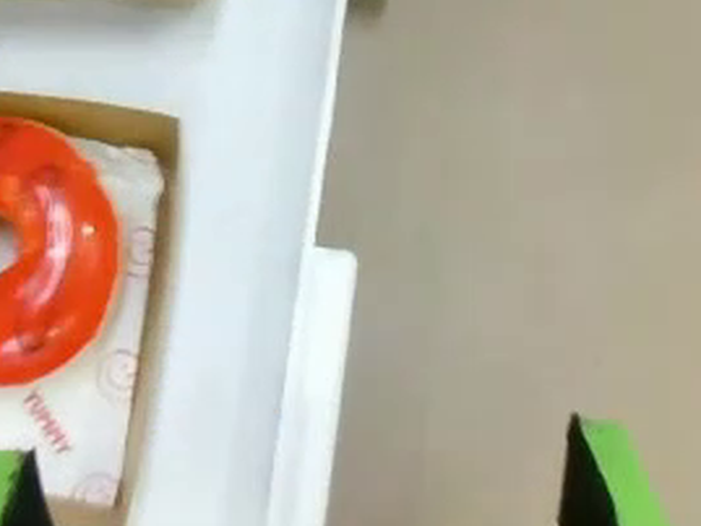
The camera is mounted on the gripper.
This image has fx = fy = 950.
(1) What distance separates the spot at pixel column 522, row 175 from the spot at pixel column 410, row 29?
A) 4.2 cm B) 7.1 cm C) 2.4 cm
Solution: B
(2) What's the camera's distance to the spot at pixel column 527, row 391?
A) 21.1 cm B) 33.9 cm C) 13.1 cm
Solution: B
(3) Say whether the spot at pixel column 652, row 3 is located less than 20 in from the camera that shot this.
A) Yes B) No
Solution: A
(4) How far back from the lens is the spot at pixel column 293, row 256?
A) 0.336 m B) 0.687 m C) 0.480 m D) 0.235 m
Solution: A
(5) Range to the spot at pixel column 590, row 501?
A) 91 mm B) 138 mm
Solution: B
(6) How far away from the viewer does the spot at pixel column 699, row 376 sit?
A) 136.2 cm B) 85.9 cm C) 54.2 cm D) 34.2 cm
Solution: D
